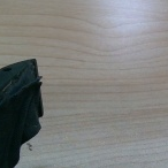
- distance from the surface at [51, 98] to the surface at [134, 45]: 72 millimetres
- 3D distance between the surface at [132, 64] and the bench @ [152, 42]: 31 millimetres
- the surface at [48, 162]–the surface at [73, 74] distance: 55 millimetres
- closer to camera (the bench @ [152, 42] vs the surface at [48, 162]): The surface at [48, 162]
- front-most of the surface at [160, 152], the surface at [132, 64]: The surface at [160, 152]
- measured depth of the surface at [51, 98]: 146 millimetres
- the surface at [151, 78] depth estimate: 159 millimetres
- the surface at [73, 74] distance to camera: 158 millimetres
